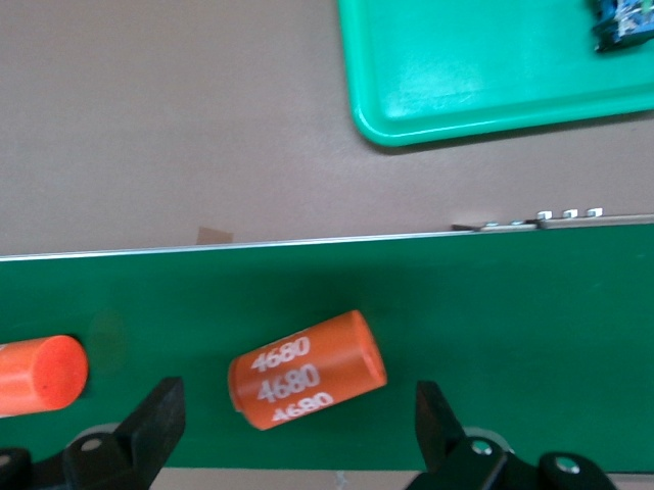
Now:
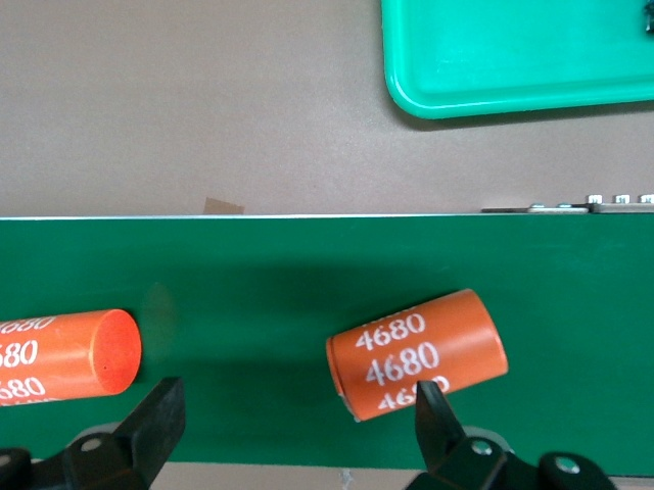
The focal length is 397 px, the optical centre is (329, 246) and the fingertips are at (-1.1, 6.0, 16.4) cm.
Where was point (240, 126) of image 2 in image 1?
[226, 160]
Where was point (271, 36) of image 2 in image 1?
[248, 78]
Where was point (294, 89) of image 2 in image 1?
[272, 124]
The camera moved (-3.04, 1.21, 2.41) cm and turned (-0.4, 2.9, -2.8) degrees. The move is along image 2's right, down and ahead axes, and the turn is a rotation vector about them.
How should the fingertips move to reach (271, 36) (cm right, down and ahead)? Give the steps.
Match in image 1: (248, 78)
Lens distortion: small
Without the rotation = (248, 78) rotated by (0.4, -2.9, 2.8) degrees = (235, 69)
Shift in x = 235 − 271 = -36 px
Pixels from centre = 235 − 329 = -94 px
Depth = (focal length × move right − pixels from centre × move ahead) / shift = (397 × (-3.04) − (-94) × 2.41) / (-36) = (-1206.88 − (-226.54)) / (-36) = -980.34 / (-36) = 27.2 cm
Right of the camera ≈ -4.0 cm
Down from the camera ≈ -14.5 cm
Offset = (right, down, depth) − fingertips = (-4.0, -14.5, 27.2) − (-1.1, 6.0, 16.4) = (-2.9, -20.5, 10.8) cm
Between the fingers? no
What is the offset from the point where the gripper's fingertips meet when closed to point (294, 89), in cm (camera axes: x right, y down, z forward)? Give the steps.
Match in image 1: (272, 124)
Lens distortion: small
Without the rotation = (272, 124) rotated by (0.4, -2.9, 2.8) degrees = (257, 117)
Shift in x = 257 − 294 = -37 px
Pixels from centre = 257 − 329 = -72 px
Depth = (focal length × move right − pixels from centre × move ahead) / shift = (397 × (-3.04) − (-72) × 2.41) / (-37) = (-1206.88 − (-173.52)) / (-37) = -1033.36 / (-37) = 27.9 cm
Right of the camera = (x − centre x) × depth / focal length = (294 − 329) × 27.9 / 397 = -2.5 cm
Down from the camera = (y − centre y) × depth / focal length = (89 − 246) × 27.9 / 397 = -11.0 cm
Offset = (right, down, depth) − fingertips = (-2.5, -11.0, 27.9) − (-1.1, 6.0, 16.4) = (-1.4, -17.0, 11.5) cm
Between the fingers? no
